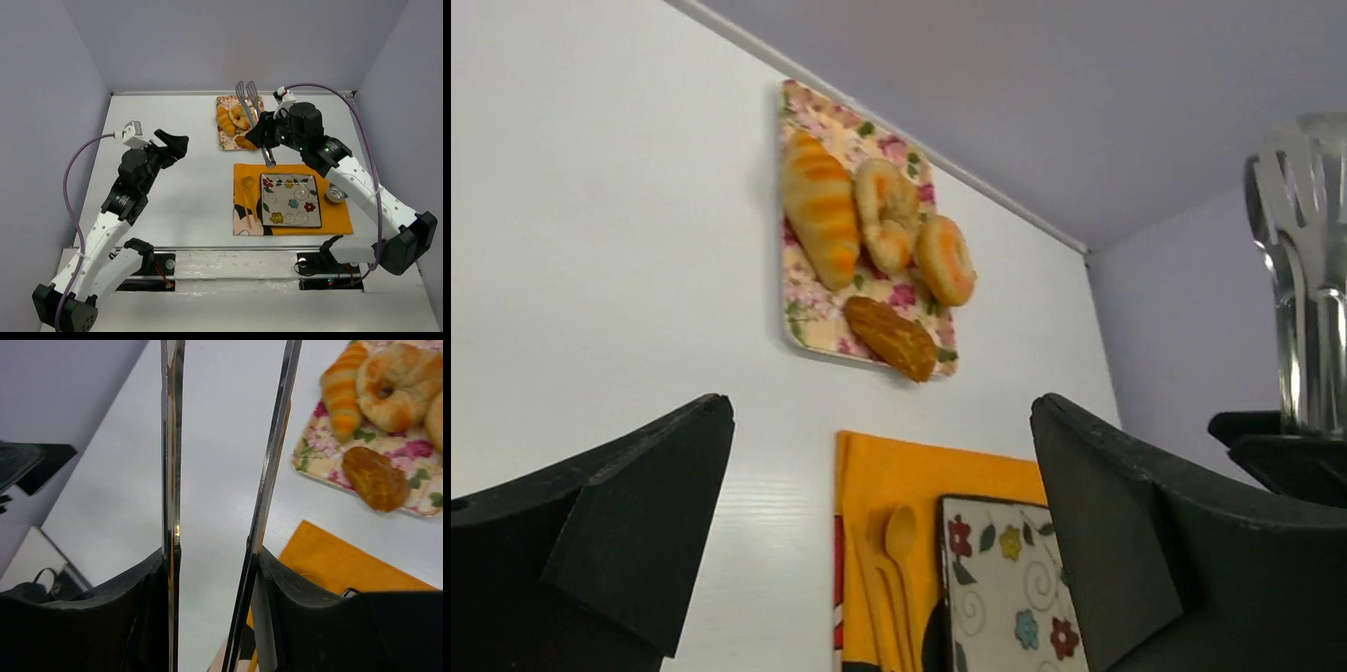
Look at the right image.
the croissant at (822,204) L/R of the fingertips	Left.
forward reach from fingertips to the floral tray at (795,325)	8.9 inches.
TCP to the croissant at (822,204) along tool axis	12.2 inches.
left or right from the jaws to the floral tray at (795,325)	Left.
